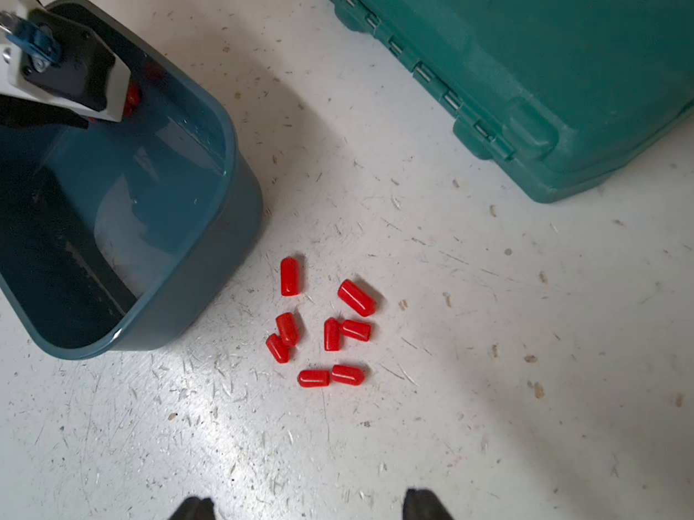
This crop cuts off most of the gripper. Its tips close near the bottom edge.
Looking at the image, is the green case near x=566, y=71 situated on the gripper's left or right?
Right for the green case near x=566, y=71.

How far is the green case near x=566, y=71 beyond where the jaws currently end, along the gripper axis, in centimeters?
12.4 cm more.

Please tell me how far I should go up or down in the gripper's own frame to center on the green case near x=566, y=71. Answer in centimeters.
Go 10.2 cm up.

